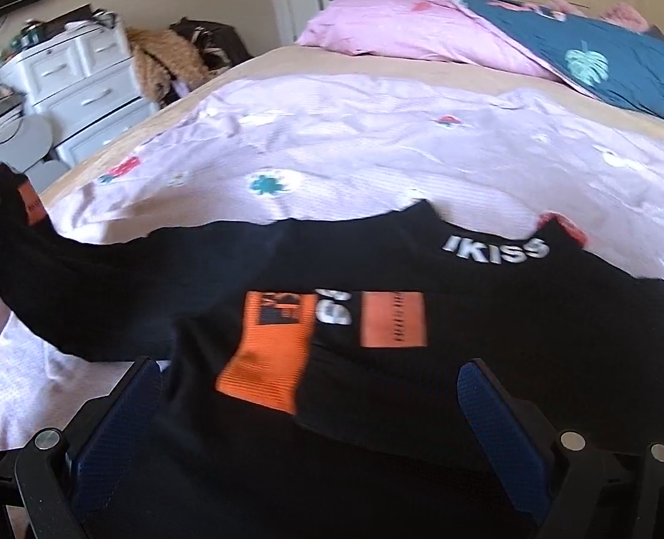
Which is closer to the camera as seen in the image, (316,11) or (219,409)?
(219,409)

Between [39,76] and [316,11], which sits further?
[316,11]

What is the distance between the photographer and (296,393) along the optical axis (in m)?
0.211

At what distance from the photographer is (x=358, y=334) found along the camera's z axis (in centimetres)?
24.3

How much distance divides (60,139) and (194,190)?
1165mm

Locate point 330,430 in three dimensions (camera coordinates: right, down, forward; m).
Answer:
(0.000, 0.091, 0.193)

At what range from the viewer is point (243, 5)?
2.361m

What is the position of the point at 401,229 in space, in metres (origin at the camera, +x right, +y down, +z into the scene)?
(0.060, -0.034, 0.313)

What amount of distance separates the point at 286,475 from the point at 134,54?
177.3cm

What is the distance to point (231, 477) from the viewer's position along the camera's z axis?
0.171m

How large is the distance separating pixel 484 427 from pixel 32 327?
0.303 m

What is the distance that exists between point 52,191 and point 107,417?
687mm

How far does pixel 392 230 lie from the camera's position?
31.4cm

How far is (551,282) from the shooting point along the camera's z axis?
0.256 meters

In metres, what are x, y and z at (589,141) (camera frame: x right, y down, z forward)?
(0.395, -0.190, 0.433)

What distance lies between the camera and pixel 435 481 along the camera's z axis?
0.542 ft

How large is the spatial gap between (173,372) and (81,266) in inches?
5.13

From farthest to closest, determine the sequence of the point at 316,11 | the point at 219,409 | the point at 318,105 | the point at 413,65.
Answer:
1. the point at 316,11
2. the point at 413,65
3. the point at 318,105
4. the point at 219,409

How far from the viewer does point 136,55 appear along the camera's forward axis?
1285mm

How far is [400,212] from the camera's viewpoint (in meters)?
0.324

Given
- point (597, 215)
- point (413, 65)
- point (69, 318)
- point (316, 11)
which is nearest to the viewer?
point (69, 318)

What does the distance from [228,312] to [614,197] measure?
0.446m

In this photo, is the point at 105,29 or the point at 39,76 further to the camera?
the point at 105,29
